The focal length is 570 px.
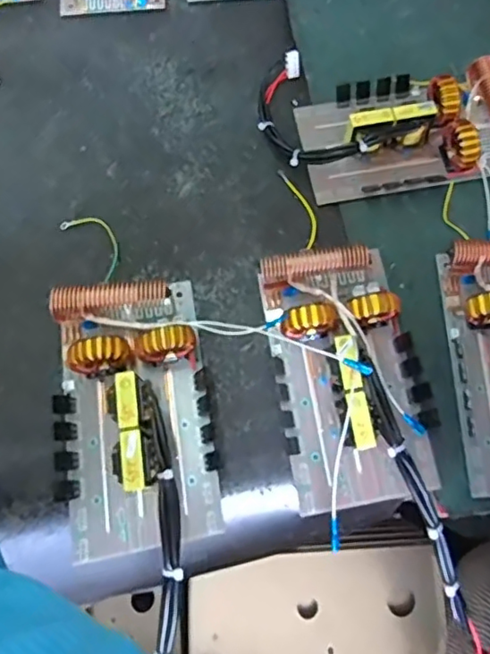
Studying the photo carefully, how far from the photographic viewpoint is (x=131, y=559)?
19.94 inches

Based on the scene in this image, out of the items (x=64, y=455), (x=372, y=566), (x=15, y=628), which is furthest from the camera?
(x=372, y=566)

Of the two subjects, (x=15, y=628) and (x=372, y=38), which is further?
(x=372, y=38)

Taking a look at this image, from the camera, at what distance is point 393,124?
557 mm

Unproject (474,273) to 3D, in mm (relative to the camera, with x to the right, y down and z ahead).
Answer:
(221, -52, 537)

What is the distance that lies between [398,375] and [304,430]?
0.10 meters

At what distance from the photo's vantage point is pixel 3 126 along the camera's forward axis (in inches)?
24.42

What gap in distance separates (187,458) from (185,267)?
0.18 m

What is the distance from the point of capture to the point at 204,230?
59.2cm

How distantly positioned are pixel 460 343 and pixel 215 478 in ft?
0.84

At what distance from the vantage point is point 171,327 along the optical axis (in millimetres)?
509

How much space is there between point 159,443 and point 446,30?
0.59 meters

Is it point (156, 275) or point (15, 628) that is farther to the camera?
point (156, 275)

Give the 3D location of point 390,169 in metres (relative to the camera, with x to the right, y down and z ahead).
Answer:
(0.157, -0.169, 0.588)

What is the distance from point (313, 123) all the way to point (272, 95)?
5.8 cm

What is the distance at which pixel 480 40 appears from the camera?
65.6 centimetres

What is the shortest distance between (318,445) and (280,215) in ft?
0.76

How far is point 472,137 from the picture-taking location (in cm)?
54.2

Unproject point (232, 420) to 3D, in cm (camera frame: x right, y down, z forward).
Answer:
(-1.0, 8.2, 54.3)

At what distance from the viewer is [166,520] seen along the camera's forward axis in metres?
0.48

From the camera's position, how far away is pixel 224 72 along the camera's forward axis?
643mm

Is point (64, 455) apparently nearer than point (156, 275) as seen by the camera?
Yes

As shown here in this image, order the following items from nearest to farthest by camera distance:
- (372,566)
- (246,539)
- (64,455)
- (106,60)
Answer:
(64,455)
(246,539)
(106,60)
(372,566)
